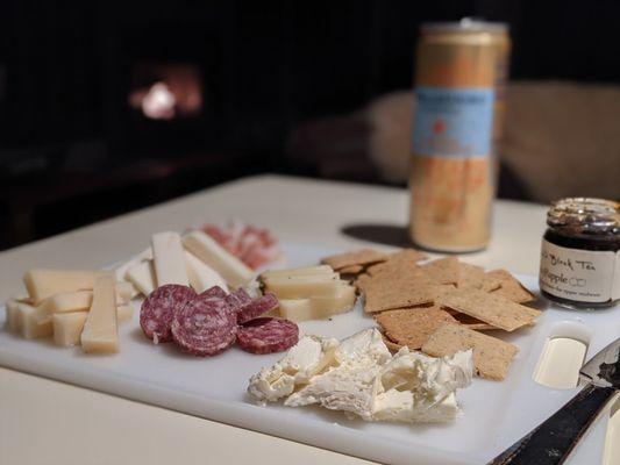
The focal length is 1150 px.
The tall beverage can @ 456,134 has a width of 5.6 cm.
The salami slice @ 205,327 has a width of 3.4 cm.
At full length, the jar lid @ 585,214 measures close to 3.9 cm.
Between the seeded cracker @ 490,308 and the tall beverage can @ 456,134, the one more in the foreground is the seeded cracker.
